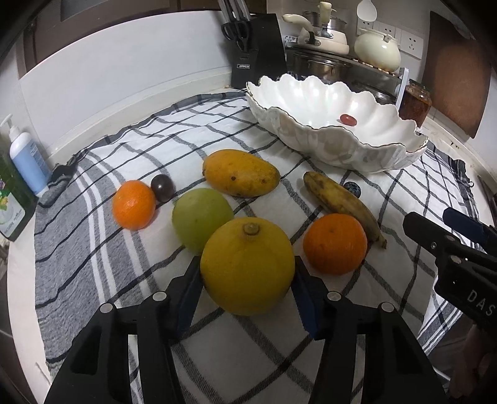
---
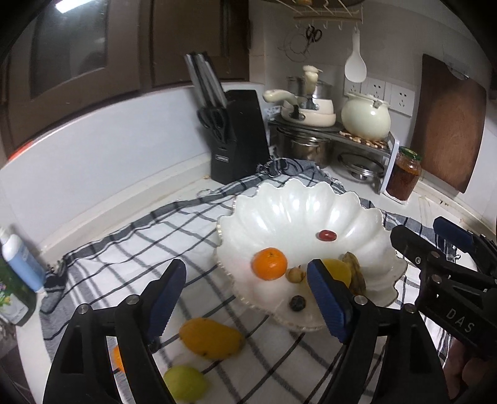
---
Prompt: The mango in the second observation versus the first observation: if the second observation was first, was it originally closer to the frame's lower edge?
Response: yes

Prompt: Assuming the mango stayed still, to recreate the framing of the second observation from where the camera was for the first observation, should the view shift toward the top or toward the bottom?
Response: toward the top

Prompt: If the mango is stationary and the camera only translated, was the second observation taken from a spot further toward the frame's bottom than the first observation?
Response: no

